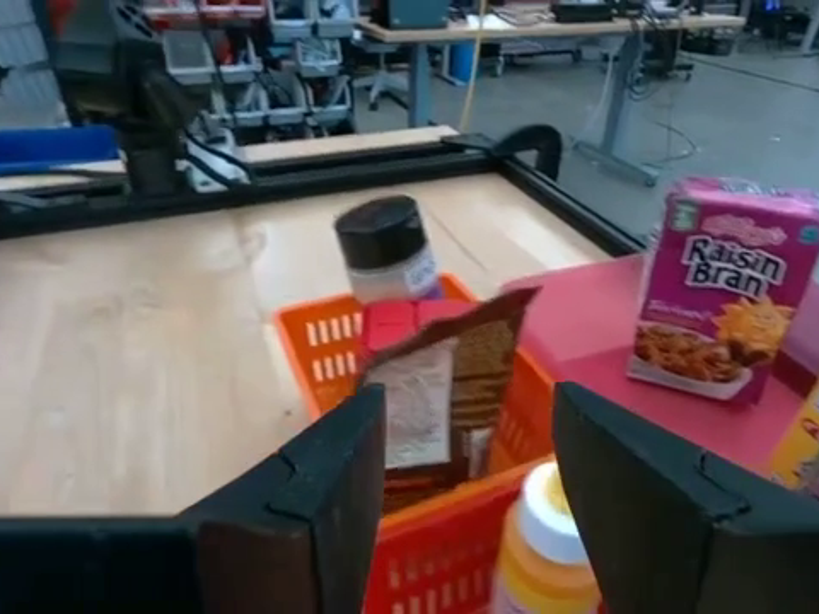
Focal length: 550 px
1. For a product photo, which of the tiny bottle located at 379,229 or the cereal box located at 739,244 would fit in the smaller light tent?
the tiny bottle
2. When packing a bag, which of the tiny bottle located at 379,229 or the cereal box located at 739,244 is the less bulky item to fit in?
the tiny bottle
